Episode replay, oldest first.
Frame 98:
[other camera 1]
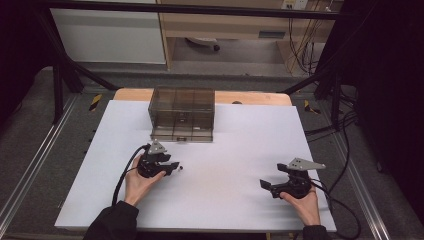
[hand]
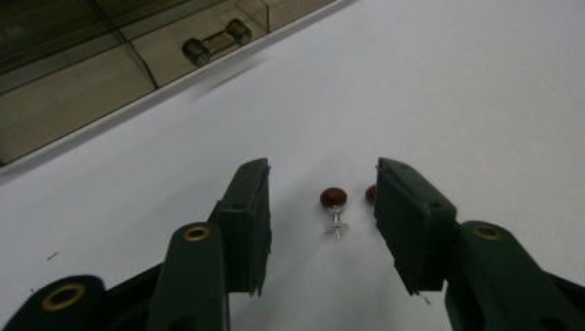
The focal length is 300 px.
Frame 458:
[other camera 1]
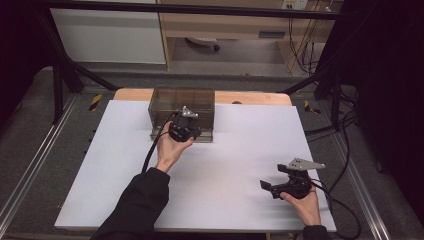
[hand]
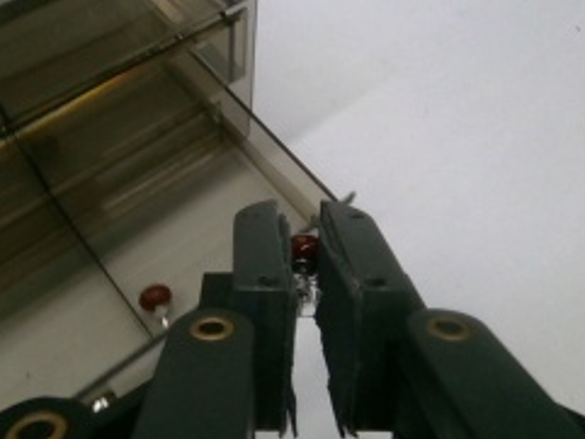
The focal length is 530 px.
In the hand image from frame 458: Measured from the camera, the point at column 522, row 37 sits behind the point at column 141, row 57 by 123 millimeters.
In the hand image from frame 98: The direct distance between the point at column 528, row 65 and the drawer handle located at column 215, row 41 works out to 185 millimeters.
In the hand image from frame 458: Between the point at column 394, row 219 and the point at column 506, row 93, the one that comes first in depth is the point at column 394, row 219.
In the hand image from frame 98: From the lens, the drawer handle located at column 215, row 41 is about 148 millimeters away.
